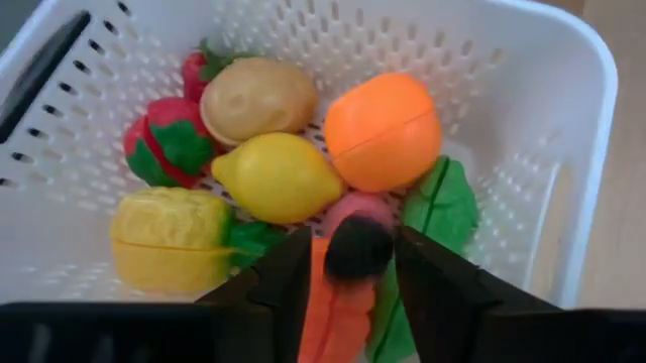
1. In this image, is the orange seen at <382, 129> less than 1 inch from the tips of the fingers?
No
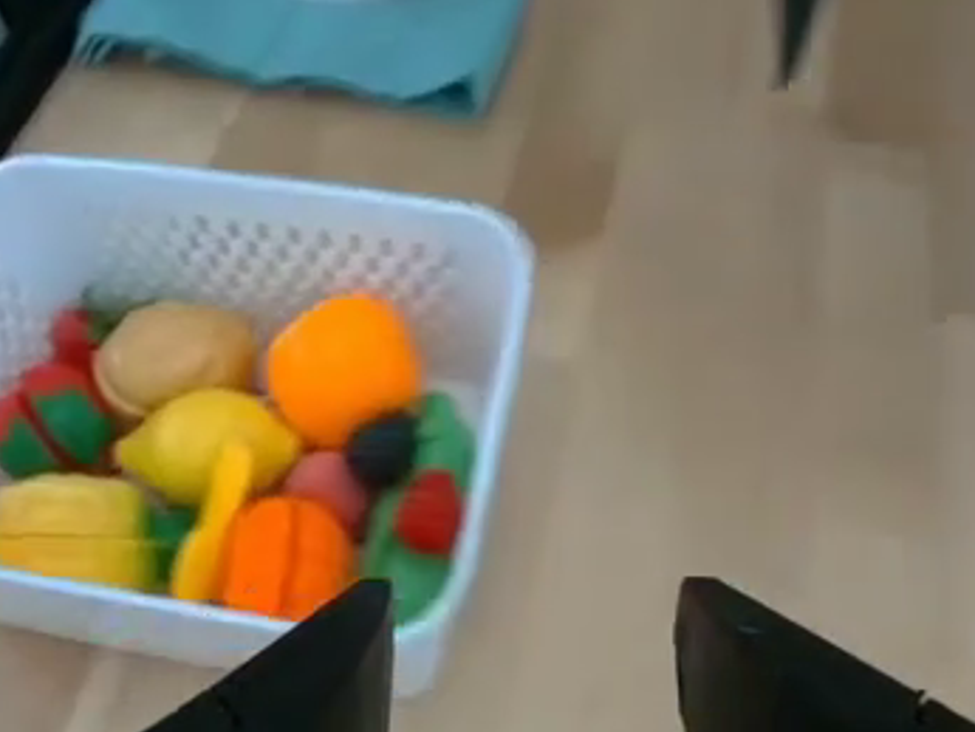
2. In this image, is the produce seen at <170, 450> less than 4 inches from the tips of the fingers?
No
